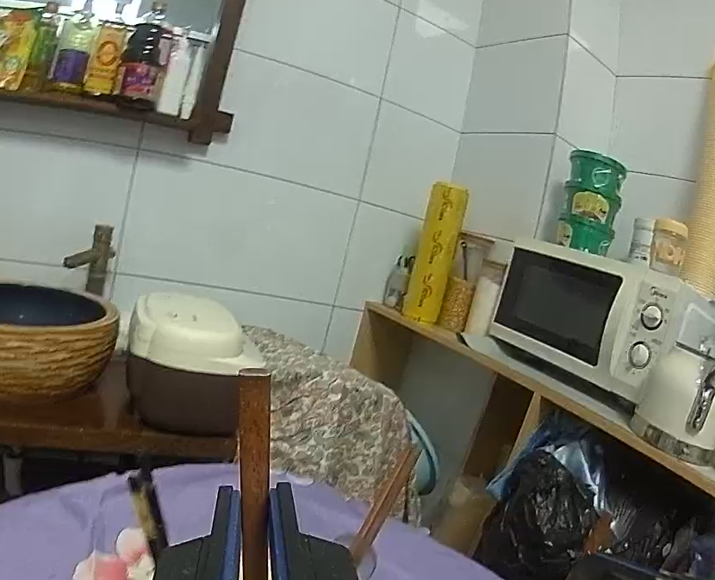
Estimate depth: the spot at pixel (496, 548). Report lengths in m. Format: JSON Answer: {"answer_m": 0.882}
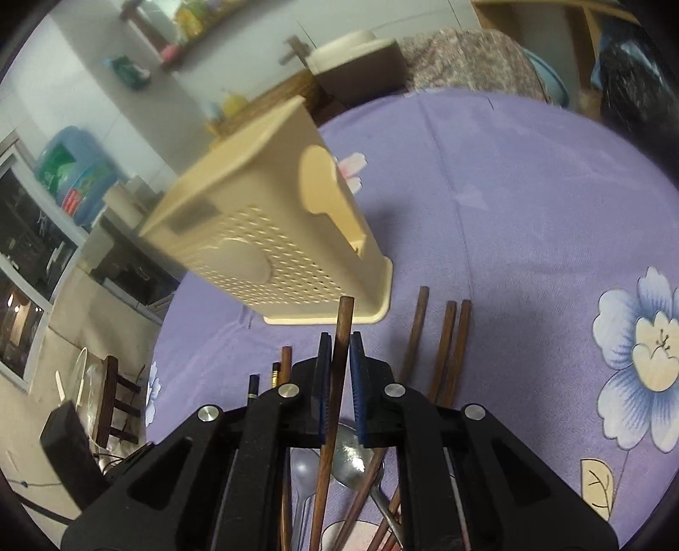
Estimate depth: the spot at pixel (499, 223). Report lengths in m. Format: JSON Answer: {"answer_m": 0.200}
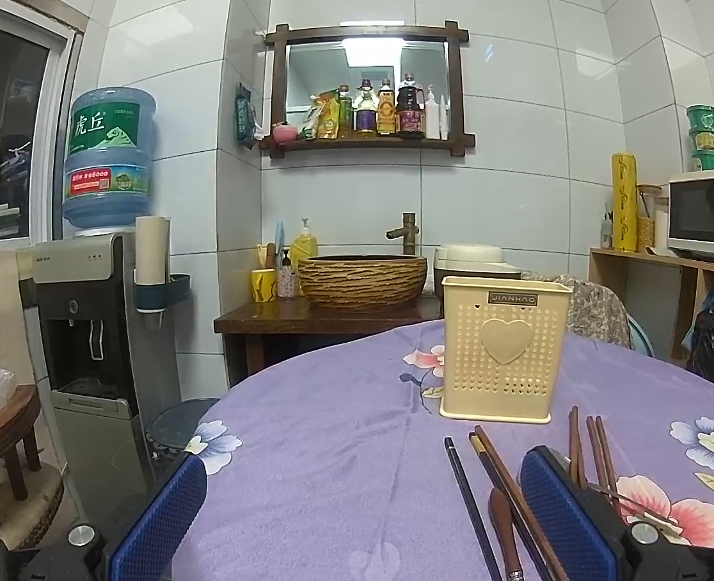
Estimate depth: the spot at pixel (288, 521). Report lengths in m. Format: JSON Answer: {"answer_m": 0.251}
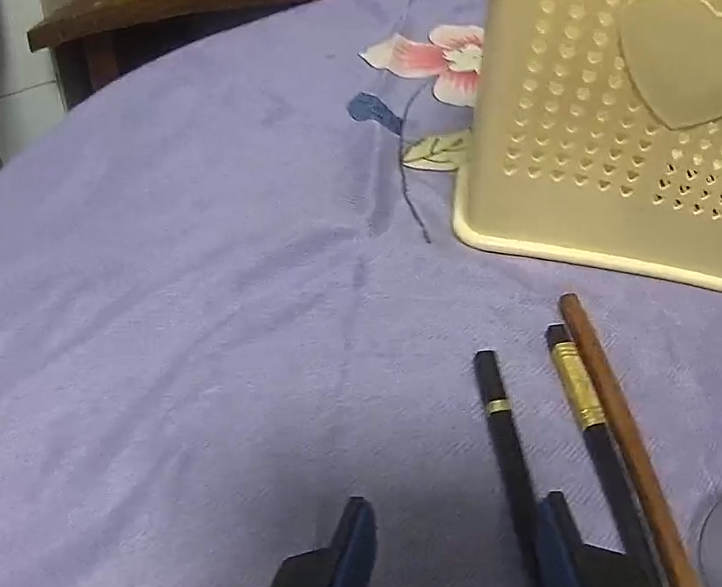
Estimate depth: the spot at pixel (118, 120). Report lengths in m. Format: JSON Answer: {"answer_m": 0.301}
